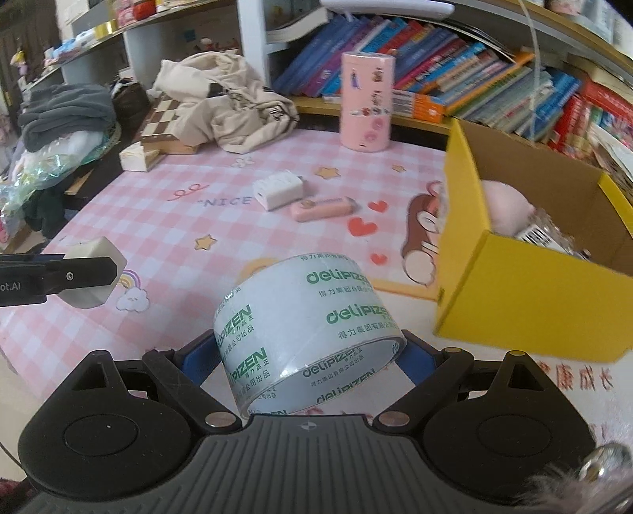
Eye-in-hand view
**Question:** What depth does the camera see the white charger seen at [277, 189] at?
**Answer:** about 348 millimetres

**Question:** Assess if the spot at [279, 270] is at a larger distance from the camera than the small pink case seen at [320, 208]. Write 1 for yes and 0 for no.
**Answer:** 0

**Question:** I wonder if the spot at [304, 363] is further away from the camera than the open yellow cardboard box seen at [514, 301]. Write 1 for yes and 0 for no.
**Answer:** 0

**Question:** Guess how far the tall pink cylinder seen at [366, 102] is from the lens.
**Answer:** about 397 millimetres

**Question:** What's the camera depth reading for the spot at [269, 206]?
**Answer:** about 352 millimetres

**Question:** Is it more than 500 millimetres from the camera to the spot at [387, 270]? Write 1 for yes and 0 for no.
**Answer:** 0

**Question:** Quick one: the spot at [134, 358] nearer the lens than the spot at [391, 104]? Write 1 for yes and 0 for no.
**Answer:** 1

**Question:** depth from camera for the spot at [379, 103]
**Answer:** about 398 millimetres

